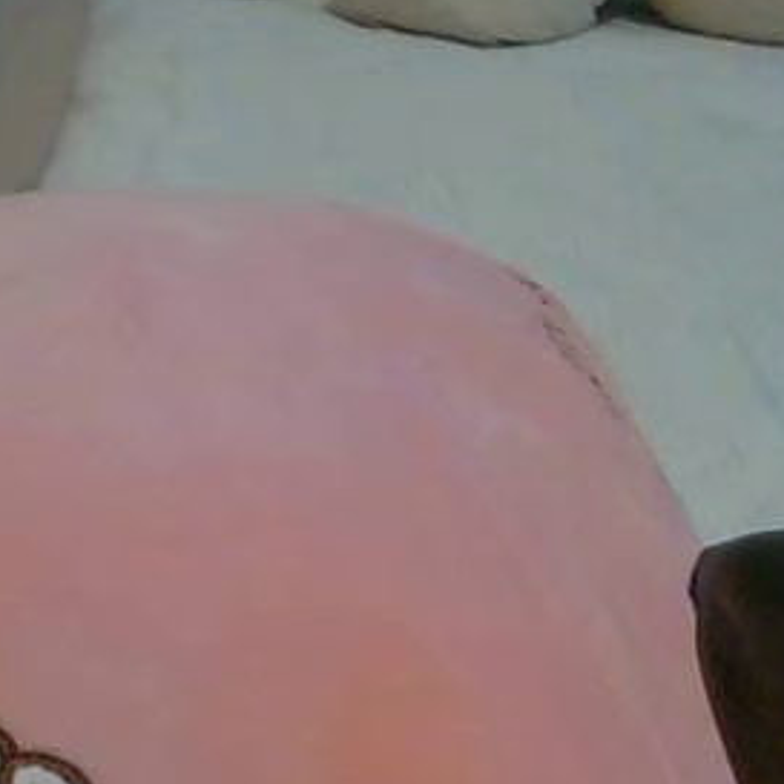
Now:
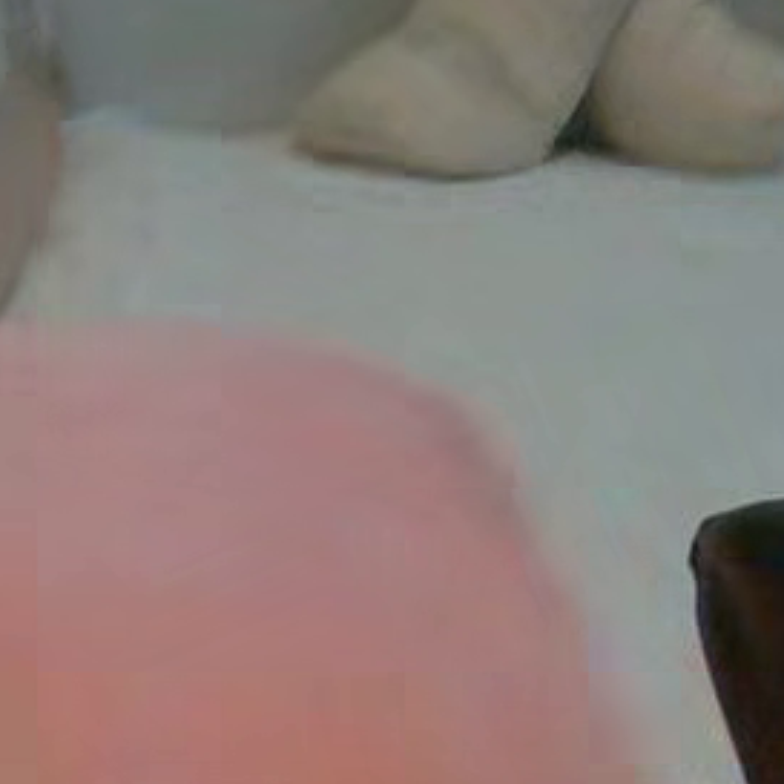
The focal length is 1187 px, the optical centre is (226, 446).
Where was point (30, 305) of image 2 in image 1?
[66, 172]
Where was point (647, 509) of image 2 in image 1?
[707, 393]
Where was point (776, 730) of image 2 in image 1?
on the gripper
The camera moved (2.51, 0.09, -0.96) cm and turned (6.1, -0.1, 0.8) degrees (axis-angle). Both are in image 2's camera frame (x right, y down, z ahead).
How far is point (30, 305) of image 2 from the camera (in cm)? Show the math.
In image 1: (66, 172)
Lens distortion: small
With the camera's turn undone = (66, 172) rotated by (-6.1, 0.1, -0.8) degrees = (68, 305)
Parallax in x = 68 - 30 = 38 px
Pixels from centre = 68 - 226 = -158 px
Depth = (focal length × move right - pixels from centre × move ahead) / parallax = (1187 × 2.51 - (-158) × (-0.96)) / 38 = (2979.37 - 151.68) / 38 = 2827.69 / 38 = 74.4 cm
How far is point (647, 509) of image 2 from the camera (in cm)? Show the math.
In image 1: (707, 393)
Lens distortion: small
With the camera's turn undone = (707, 393) rotated by (-6.1, 0.1, -0.8) degrees = (710, 513)
Parallax in x = 710 - 647 = 63 px
Pixels from centre = 710 - 226 = 484 px
Depth = (focal length × move right - pixels from centre × move ahead) / parallax = (1187 × 2.51 - 484 × (-0.96)) / 63 = (2979.37 - (-464.64)) / 63 = 3444.01 / 63 = 54.7 cm
